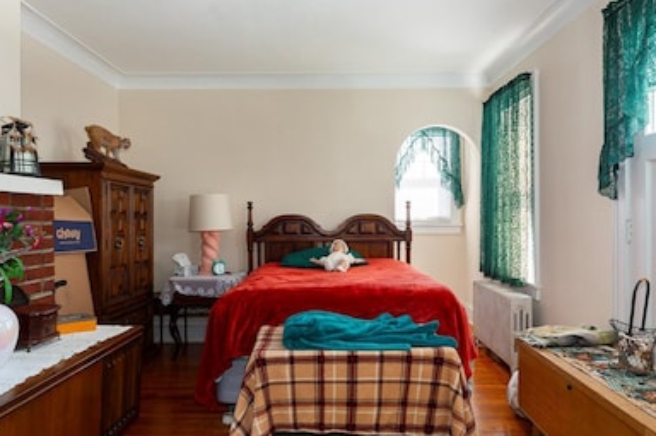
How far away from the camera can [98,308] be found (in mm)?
3464

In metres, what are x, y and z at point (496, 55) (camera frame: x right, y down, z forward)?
(1.51, -1.45, 4.17)

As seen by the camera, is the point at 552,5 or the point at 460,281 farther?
the point at 460,281

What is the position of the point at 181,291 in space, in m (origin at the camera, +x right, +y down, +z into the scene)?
(-1.29, 0.65, 4.14)

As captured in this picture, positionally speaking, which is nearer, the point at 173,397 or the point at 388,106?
the point at 173,397

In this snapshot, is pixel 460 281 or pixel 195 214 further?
pixel 460 281

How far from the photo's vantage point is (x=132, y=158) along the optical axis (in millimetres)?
4807

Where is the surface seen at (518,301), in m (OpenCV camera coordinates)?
(1.45, 0.64, 3.53)

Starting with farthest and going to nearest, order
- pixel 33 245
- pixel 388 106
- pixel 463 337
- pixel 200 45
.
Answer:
pixel 388 106, pixel 200 45, pixel 463 337, pixel 33 245

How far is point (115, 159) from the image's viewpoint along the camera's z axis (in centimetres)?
400

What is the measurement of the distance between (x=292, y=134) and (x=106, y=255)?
2151mm

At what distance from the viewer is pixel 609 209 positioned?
2.64 m

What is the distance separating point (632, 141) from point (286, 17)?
235 cm

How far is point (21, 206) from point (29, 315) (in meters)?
0.66

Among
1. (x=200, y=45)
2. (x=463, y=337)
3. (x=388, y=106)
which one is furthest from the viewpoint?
(x=388, y=106)

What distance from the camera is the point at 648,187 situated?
233 centimetres

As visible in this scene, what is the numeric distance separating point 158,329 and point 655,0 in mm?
4657

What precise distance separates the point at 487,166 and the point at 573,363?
104 inches

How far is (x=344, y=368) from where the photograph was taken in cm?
204

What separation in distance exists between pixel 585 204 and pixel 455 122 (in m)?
2.10

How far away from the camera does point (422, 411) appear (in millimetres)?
2041

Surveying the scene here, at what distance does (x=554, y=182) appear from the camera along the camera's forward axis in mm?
3299

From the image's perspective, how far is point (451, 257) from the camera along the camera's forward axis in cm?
550
